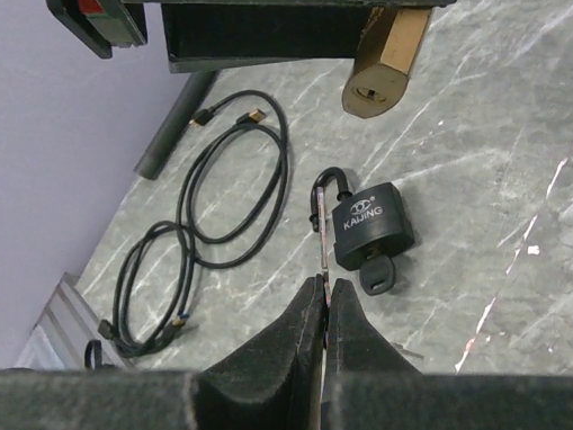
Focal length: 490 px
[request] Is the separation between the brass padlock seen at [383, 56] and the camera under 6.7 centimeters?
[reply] no
